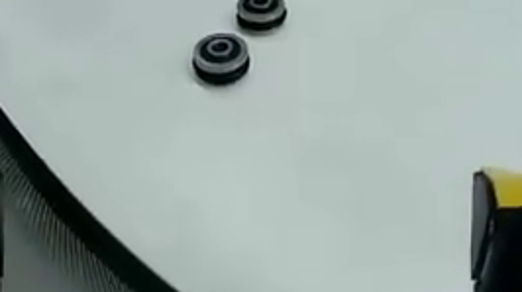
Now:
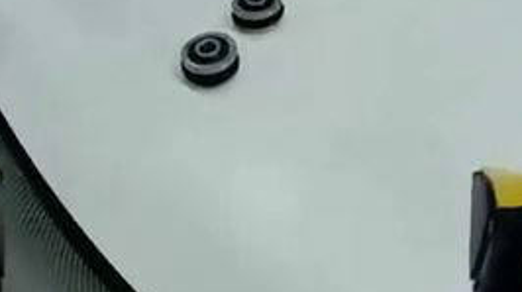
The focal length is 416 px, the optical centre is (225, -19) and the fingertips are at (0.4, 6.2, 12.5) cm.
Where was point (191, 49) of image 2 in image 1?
[203, 49]
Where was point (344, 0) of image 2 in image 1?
[341, 6]
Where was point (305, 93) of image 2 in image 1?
[313, 90]
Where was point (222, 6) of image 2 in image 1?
[225, 10]
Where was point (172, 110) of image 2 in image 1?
[184, 109]
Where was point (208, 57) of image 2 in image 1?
[221, 57]
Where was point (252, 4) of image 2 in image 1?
[256, 7]
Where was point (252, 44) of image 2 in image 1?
[259, 45]
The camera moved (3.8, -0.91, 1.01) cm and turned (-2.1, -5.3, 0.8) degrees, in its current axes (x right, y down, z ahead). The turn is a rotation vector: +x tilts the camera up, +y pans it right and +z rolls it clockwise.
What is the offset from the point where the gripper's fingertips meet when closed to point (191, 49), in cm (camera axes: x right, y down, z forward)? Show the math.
In image 1: (203, 49)
Lens distortion: small
With the camera's turn undone = (203, 49) rotated by (2.1, 5.3, -0.8) degrees = (242, 33)
Disparity in x = 242 - 191 = 51 px
Pixels from centre = 242 - 225 = 17 px
Depth = (focal length × move right - pixels from centre × move ahead) / disparity = (416 × 3.8 - 17 × 1.01) / 51 = (1580.8 - 17.17) / 51 = 1563.63 / 51 = 30.7 cm
Right of the camera = (x - centre x) × depth / focal length = (191 - 225) × 30.7 / 416 = -2.5 cm
Down from the camera = (y - centre y) × depth / focal length = (49 - (-19)) × 30.7 / 416 = 5.0 cm
Offset = (right, down, depth) - fingertips = (-2.5, 5.0, 30.7) - (0.4, 6.2, 12.5) = (-2.9, -1.2, 18.2) cm
Is that point where the fingertips would close? no
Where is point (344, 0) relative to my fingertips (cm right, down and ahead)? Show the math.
In image 1: (341, 6)
Lens distortion: small
With the camera's turn undone = (341, 6) rotated by (2.1, 5.3, -0.8) degrees = (384, -11)
Disparity in x = 384 - 344 = 40 px
Pixels from centre = 384 - 225 = 159 px
Depth = (focal length × move right - pixels from centre × move ahead) / disparity = (416 × 3.8 - 159 × 1.01) / 40 = (1580.8 - 160.59) / 40 = 1420.21 / 40 = 35.5 cm
Right of the camera ≈ 10.5 cm
Down from the camera ≈ 1.7 cm
Offset = (right, down, depth) - fingertips = (10.5, 1.7, 35.5) - (0.4, 6.2, 12.5) = (10.1, -4.5, 23.0) cm
Is that point where the fingertips would close? no
